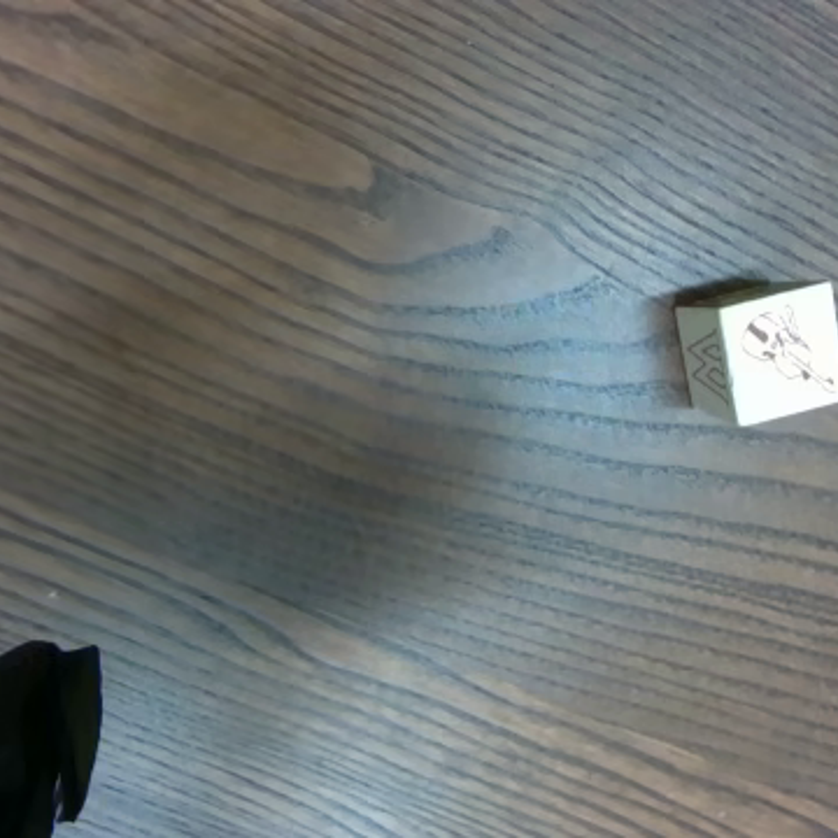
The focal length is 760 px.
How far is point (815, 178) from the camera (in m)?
0.214
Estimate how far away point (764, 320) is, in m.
0.187
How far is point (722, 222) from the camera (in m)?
0.213
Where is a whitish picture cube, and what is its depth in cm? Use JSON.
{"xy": [760, 336], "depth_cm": 18.8}
